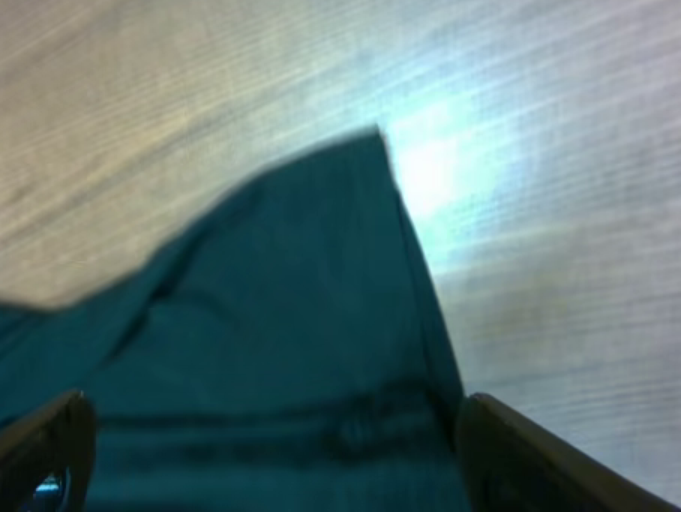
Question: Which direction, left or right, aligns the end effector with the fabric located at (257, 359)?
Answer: left

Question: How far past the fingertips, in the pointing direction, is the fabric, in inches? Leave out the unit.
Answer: 6.8

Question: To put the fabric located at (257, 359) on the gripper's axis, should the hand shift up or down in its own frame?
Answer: down

